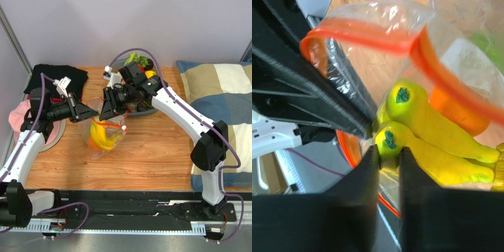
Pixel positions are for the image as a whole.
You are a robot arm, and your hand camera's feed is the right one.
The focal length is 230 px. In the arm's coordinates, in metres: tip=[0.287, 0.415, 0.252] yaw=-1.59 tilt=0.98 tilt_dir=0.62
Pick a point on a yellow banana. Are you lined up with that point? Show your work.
Yellow banana: at (430, 129)
Spot straight below the gripper: (500, 114)
Gap right in the image ≈ 0.019 m, after correcting for the viewing angle (in raw pixels, the point is left of the landing spot)
Gap up in the image ≈ 0.011 m, after correcting for the viewing angle (in raw pixels, the point is below the landing spot)
Image right, in the arm's axes = (cos(yaw), sin(yaw)) = (cos(-1.59), sin(-1.59)) = (-0.019, -1.000)
Image up, in the arm's axes = (-sin(yaw), cos(yaw)) = (1.000, -0.019)
Move = gap right × image right + gap up × image up = 0.019 × (-0.019, -1.000) + 0.011 × (1.000, -0.019) = (0.011, -0.019) m
Goal = tip + move = (0.287, 0.415) + (0.011, -0.019) = (0.298, 0.396) m
Distance to move = √(0.011² + (-0.019)²) = 0.022 m
Lined up (within 0.02 m)? 0.022 ≥ 0.02, so no
